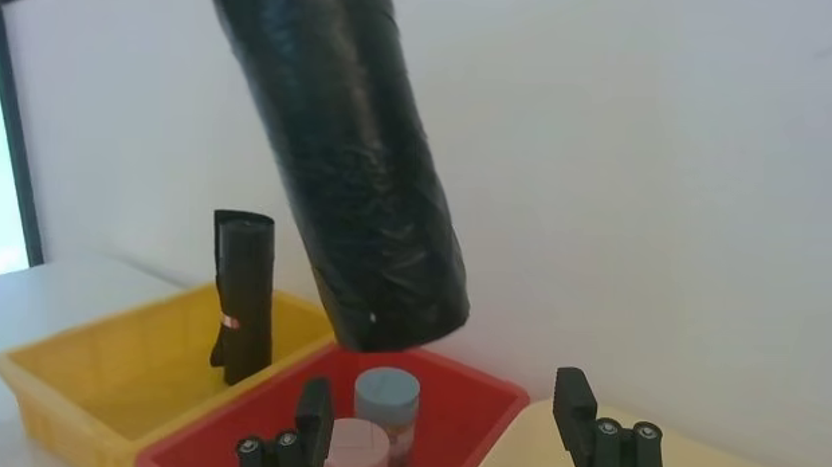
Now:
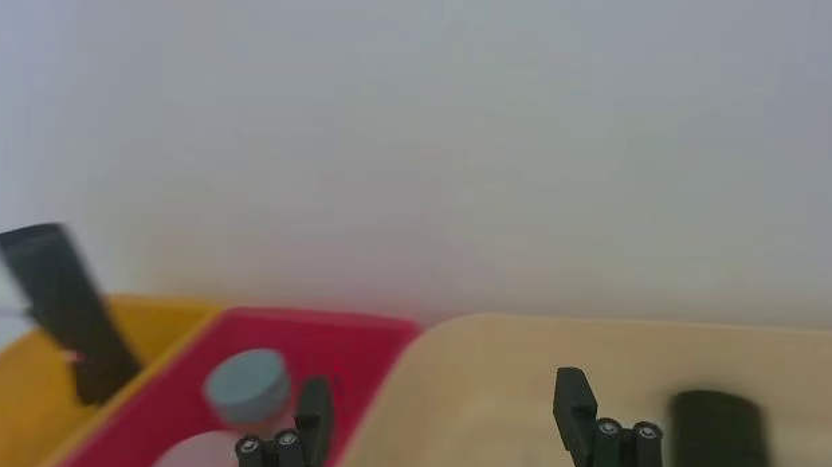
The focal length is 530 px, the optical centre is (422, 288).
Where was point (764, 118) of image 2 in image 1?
out of view
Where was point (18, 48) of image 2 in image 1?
hidden
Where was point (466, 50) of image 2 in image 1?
[646, 198]
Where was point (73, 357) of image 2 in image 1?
[228, 323]
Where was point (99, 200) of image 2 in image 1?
[277, 205]
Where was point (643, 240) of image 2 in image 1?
[736, 386]
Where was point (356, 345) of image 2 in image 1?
[465, 393]
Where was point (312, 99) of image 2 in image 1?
[503, 192]
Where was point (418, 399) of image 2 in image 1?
[515, 454]
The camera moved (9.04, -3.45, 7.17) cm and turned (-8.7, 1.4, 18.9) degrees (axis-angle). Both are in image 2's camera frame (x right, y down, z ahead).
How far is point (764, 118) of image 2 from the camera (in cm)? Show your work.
Same point in image 1: out of view, so can't triangulate
Estimated depth: about 26.8 cm
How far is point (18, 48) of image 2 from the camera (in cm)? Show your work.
Same point in image 1: hidden, so can't triangulate
Estimated depth: about 41.3 cm
